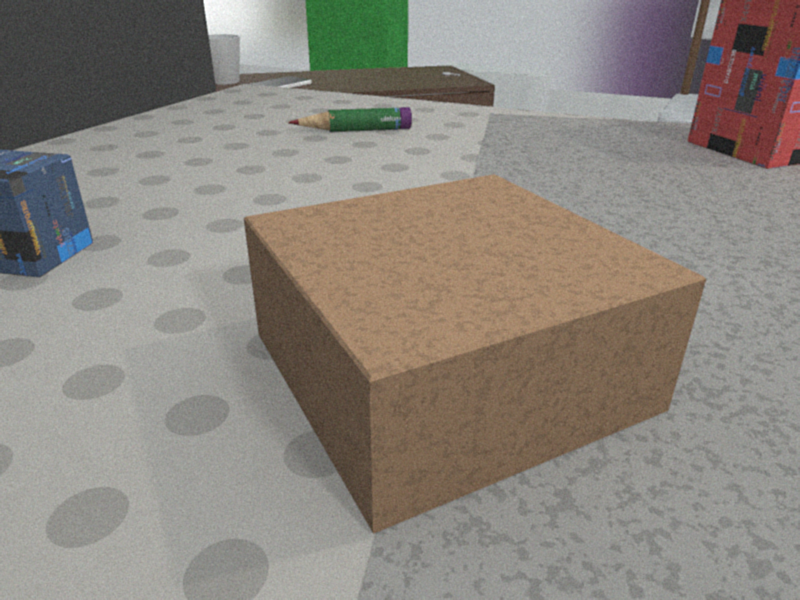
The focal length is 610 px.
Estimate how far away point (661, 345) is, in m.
0.173
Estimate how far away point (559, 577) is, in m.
0.141
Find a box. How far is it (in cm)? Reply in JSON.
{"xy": [462, 334], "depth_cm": 14.2}
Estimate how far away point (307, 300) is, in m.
0.156
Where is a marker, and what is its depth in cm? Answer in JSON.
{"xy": [359, 119], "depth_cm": 48.3}
